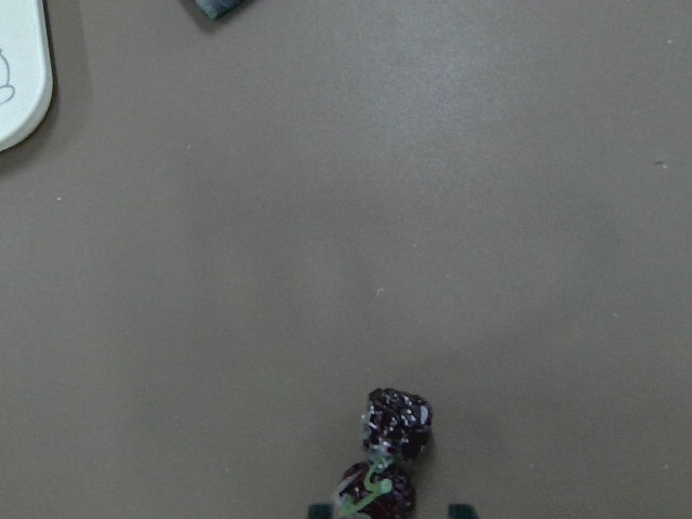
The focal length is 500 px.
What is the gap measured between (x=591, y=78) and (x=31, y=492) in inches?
12.04

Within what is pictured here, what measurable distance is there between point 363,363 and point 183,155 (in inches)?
5.40

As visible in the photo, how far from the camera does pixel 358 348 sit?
8.14 inches

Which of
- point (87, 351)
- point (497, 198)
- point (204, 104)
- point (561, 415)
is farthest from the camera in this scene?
point (204, 104)

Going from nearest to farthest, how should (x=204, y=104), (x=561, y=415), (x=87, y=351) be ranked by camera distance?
(x=561, y=415)
(x=87, y=351)
(x=204, y=104)

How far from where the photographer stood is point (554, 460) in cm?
18.2

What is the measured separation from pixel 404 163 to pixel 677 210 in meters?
0.11

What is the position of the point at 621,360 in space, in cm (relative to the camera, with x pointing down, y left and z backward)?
(3.8, -10.2, -18.5)

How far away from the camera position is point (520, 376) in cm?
19.1

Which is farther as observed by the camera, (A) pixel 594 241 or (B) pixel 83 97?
(B) pixel 83 97

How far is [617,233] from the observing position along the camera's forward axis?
197 mm

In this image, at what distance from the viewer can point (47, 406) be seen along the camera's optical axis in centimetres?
23.0

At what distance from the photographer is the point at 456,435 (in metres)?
0.19

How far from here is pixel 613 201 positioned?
201 mm

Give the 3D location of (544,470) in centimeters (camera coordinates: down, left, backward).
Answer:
(7.7, -7.2, -18.1)

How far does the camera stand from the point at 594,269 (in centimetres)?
19.5

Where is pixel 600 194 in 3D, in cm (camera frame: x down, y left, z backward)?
(-2.6, -10.3, -20.2)

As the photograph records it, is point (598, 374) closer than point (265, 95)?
Yes

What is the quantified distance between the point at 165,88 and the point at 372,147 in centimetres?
11.8

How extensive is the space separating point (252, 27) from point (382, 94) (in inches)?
3.28

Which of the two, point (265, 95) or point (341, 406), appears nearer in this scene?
point (341, 406)

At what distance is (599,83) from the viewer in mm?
214

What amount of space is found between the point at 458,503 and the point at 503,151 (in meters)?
0.14
